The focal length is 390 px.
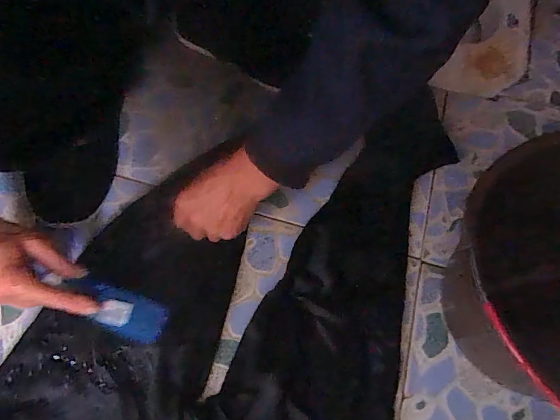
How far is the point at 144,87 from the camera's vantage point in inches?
22.34

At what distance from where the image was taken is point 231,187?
400mm

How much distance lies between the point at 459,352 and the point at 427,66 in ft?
1.288

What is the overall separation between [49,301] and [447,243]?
1.525 feet

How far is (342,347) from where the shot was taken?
0.456 meters

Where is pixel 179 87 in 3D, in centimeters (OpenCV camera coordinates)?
(-15.0, -18.3, 58.3)

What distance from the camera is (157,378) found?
0.438 metres

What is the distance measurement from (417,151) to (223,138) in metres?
0.279

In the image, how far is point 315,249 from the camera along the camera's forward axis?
1.632ft

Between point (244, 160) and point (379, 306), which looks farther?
point (379, 306)

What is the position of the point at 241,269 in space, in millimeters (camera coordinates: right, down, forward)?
(-48, 74, 490)

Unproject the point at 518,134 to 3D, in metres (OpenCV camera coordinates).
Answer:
(0.347, -0.111, 0.568)

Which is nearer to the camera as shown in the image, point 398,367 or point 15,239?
point 15,239

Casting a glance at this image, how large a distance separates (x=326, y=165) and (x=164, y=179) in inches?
8.80

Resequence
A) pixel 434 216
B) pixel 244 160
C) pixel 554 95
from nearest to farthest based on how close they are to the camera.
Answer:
1. pixel 244 160
2. pixel 434 216
3. pixel 554 95

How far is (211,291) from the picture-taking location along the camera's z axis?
0.479 meters

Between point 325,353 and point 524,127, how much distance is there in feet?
1.436

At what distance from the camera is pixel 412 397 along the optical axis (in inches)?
17.15

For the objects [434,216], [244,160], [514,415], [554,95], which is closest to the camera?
[244,160]

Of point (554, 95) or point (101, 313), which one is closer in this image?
point (101, 313)

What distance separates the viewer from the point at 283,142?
561 mm

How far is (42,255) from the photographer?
393mm

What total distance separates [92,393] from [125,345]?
2.22 inches
